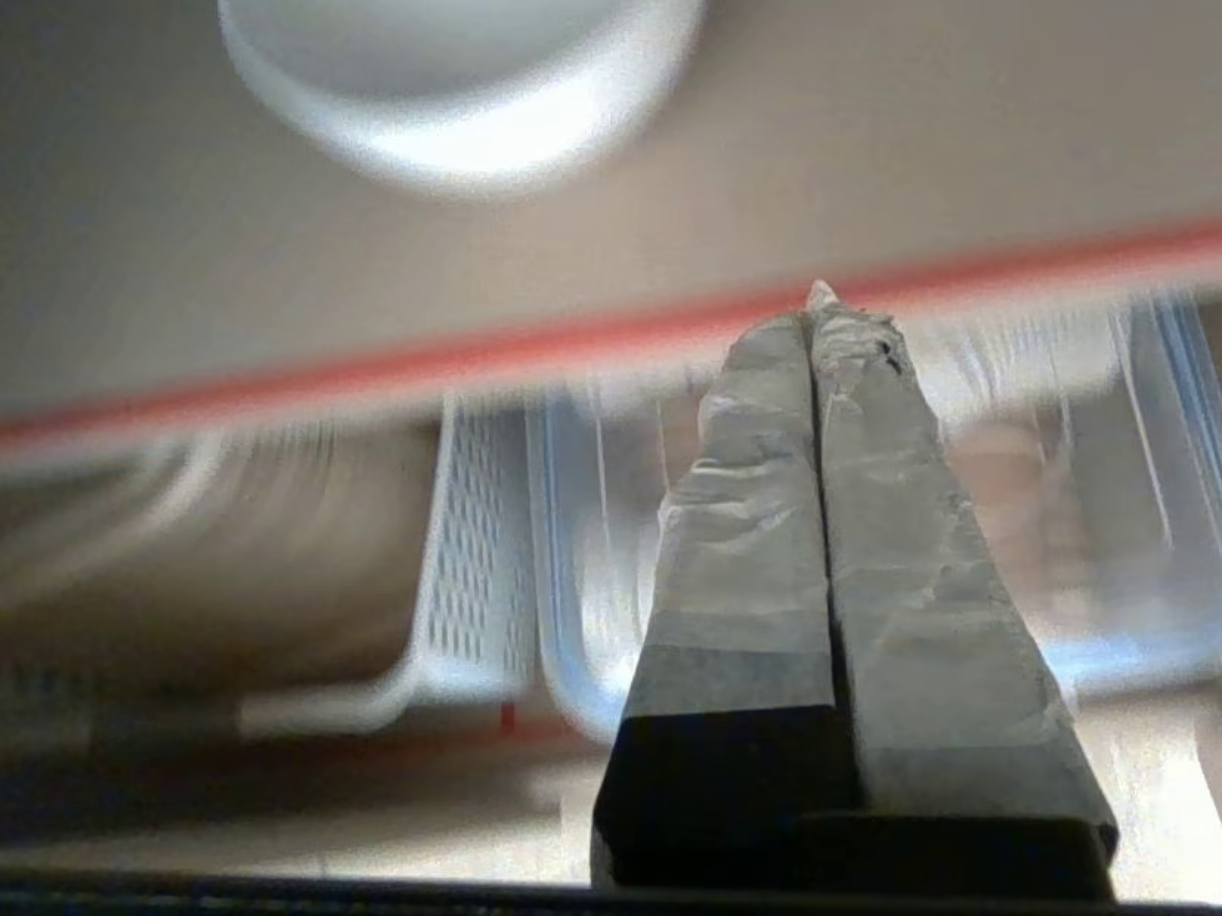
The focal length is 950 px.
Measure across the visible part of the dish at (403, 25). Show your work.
Actual size ≈ 11.7 cm
Edge pixels: (220, 25), (699, 25)
Size in pixels = 699 - 220 = 479 px
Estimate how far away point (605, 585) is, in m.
0.428
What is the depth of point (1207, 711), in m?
0.529
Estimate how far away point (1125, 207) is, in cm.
23.6
